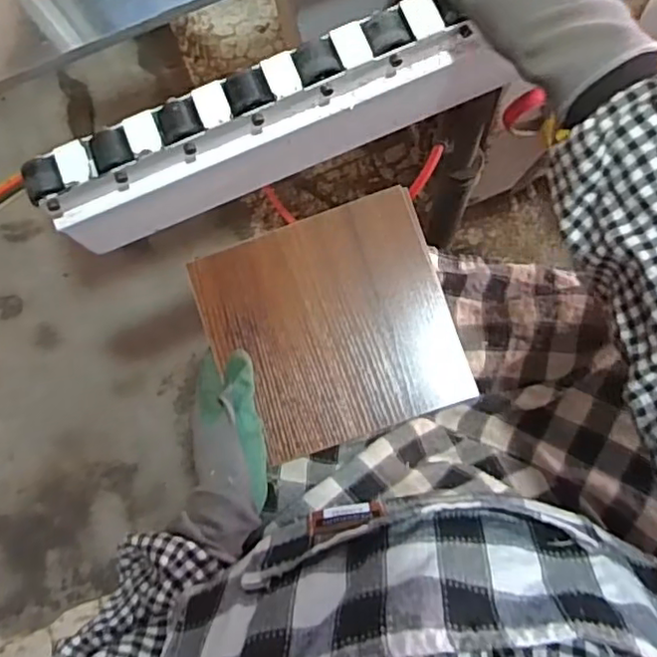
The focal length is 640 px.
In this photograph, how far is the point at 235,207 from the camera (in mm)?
1372

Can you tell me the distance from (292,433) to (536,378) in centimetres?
22.9

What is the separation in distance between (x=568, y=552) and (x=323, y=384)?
0.259 meters

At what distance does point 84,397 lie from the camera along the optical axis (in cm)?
134.5

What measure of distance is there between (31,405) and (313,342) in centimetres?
105.9

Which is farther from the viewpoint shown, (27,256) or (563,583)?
(27,256)

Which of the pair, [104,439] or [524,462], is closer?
[524,462]

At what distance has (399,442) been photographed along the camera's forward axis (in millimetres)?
537

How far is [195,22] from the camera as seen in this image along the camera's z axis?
147.7 cm

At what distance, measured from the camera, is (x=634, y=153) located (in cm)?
32.5

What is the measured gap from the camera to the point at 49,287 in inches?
55.58

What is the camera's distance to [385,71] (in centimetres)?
43.9

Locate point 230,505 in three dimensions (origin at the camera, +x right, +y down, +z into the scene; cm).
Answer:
(-7.2, 12.9, 46.9)

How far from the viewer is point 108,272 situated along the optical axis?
4.647 ft

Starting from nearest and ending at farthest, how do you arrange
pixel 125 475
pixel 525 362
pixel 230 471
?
1. pixel 230 471
2. pixel 525 362
3. pixel 125 475

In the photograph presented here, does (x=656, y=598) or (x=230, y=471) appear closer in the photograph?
(x=656, y=598)

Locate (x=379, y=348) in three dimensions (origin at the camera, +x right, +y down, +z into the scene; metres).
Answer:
(0.042, 0.017, 0.520)

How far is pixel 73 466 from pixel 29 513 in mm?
134

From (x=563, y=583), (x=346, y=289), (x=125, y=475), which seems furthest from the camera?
(x=125, y=475)

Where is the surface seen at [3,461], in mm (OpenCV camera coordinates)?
(-688, 281, 1359)

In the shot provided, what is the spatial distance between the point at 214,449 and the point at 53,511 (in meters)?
0.990

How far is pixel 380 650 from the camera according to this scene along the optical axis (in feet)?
0.796

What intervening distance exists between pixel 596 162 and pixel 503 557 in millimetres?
205
